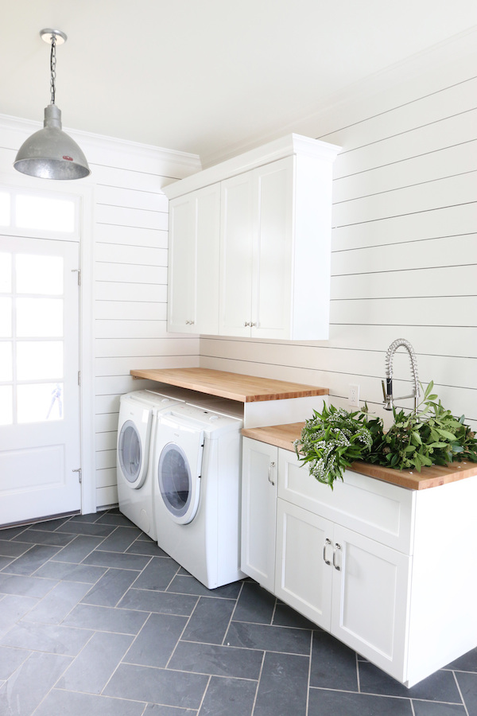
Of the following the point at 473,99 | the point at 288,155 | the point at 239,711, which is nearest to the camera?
the point at 239,711

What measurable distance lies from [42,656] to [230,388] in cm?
152

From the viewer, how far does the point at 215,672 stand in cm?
206

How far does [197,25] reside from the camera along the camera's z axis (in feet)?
7.07

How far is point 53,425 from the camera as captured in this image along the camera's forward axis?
3.54 metres

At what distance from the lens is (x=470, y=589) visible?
82.0 inches

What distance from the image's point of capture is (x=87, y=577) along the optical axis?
9.11 ft

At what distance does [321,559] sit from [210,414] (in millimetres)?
1008

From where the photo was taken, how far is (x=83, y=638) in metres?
2.26

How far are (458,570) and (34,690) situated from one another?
1.70m

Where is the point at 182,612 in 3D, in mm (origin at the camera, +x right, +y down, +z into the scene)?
(-272, 1235, 2467)

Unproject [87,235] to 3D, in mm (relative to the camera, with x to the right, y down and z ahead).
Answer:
(-1058, -858, 3555)

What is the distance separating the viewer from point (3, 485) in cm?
339

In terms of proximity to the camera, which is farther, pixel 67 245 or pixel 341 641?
pixel 67 245

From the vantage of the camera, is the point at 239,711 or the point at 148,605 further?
the point at 148,605

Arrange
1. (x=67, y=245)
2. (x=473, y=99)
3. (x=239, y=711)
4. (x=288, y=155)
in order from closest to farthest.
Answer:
(x=239, y=711)
(x=473, y=99)
(x=288, y=155)
(x=67, y=245)

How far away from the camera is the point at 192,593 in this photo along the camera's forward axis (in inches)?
104

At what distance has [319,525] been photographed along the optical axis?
7.27ft

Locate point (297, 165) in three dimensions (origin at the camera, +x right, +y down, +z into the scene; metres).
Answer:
(0.31, -1.02, 2.70)

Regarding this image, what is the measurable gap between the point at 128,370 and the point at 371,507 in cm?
233

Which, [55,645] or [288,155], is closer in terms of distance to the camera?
[55,645]

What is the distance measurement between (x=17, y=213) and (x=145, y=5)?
1.75 m

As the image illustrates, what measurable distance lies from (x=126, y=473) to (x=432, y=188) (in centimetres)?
257
